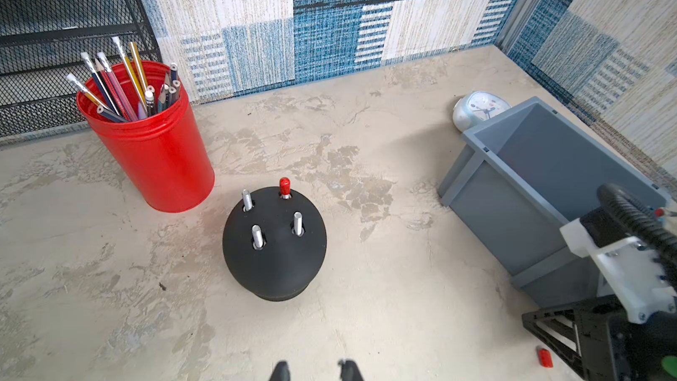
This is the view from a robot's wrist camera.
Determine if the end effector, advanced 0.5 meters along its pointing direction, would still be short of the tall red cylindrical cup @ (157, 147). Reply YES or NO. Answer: NO
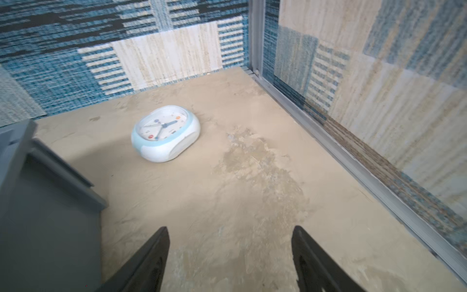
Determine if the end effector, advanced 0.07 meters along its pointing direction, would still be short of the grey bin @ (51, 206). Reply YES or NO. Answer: NO
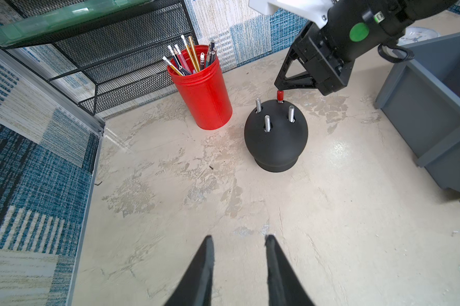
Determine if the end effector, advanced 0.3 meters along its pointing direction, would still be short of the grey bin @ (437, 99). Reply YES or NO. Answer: NO
